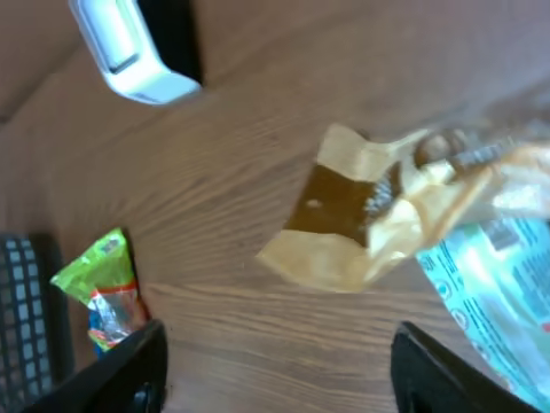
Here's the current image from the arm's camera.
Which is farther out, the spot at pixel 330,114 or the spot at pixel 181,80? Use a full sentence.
Seen from the camera, of the spot at pixel 330,114 and the spot at pixel 181,80 the further one is the spot at pixel 181,80.

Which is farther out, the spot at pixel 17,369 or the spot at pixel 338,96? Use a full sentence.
Seen from the camera, of the spot at pixel 17,369 and the spot at pixel 338,96 the further one is the spot at pixel 17,369.

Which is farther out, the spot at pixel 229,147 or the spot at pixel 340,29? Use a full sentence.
Seen from the camera, of the spot at pixel 229,147 and the spot at pixel 340,29 the further one is the spot at pixel 229,147.

